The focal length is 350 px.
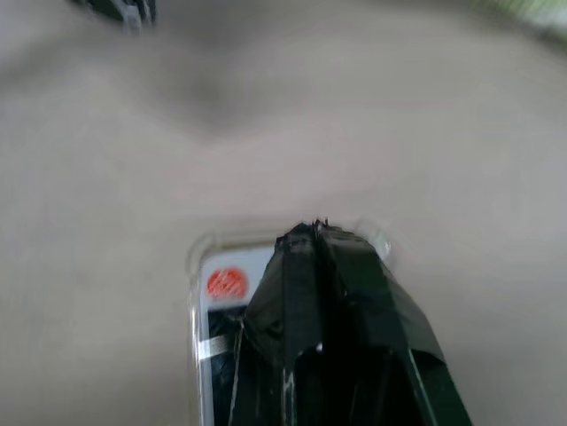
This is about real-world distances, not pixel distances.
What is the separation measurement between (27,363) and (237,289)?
0.190ft

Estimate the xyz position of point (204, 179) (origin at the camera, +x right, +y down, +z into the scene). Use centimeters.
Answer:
(-2.5, -1.1, 11.7)

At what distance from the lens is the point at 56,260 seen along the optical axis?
10.2cm

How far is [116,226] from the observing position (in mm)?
108

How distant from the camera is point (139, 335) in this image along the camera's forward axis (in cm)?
9.7

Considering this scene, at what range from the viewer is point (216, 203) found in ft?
0.38

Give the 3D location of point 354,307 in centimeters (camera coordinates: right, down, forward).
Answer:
(1.3, 1.7, 6.1)

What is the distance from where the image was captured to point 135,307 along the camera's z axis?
10.0 cm

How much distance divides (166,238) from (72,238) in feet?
0.09

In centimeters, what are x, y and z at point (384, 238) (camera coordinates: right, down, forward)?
(3.5, 0.9, 11.5)

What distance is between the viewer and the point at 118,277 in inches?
4.02

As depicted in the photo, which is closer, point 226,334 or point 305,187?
point 226,334

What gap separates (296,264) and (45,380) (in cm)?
7.5

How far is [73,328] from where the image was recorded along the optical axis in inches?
3.75

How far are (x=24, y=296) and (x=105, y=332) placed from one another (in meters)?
0.03

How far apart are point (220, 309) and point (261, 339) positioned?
0.138 ft

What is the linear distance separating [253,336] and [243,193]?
0.06 m

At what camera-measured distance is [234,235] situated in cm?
11.2

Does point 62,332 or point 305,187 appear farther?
point 305,187

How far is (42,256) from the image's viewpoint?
102 millimetres

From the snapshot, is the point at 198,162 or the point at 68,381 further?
the point at 198,162
